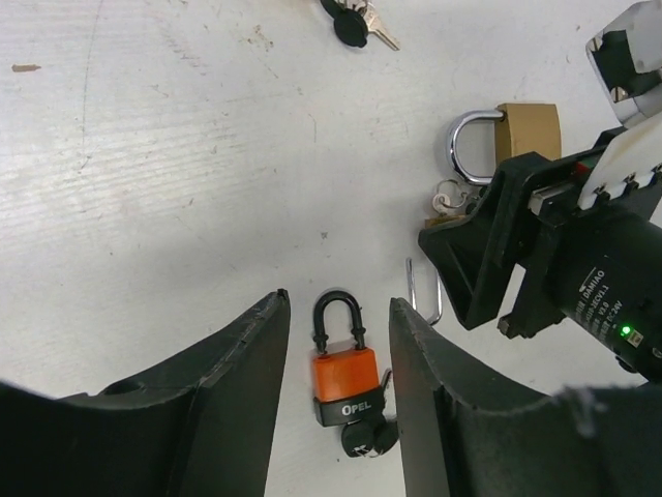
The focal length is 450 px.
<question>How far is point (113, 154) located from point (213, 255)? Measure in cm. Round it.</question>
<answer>8 centimetres</answer>
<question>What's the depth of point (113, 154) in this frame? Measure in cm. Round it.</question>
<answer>25 centimetres</answer>
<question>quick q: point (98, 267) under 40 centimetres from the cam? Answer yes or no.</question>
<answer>yes</answer>
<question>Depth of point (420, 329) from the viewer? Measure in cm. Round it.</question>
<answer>11 centimetres</answer>
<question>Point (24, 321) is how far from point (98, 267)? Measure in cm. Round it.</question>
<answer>5 centimetres</answer>
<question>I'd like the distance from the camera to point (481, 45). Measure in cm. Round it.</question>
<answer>33 centimetres</answer>
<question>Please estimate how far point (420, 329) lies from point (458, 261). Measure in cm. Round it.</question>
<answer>16 centimetres</answer>
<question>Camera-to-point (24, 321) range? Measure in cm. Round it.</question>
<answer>24 centimetres</answer>
